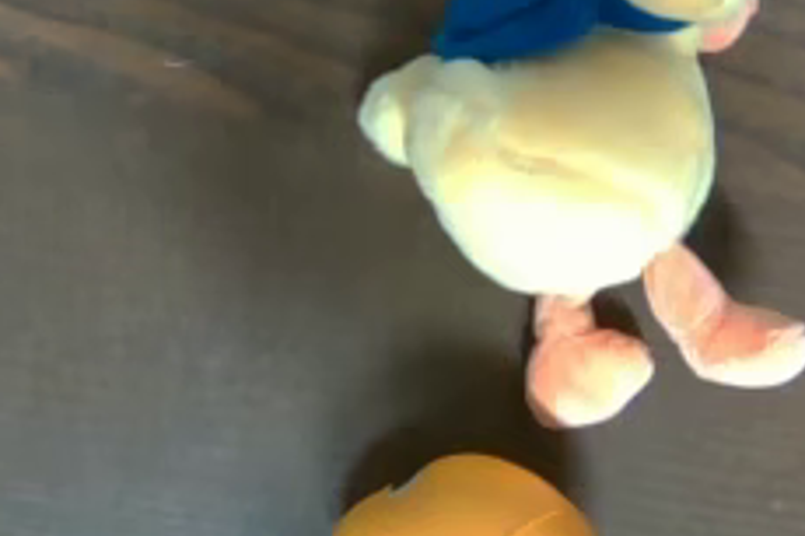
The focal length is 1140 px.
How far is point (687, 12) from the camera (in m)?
0.230
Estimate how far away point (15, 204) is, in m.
0.282
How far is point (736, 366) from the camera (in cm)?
25.2
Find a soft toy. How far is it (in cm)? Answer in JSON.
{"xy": [540, 120], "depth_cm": 23.5}
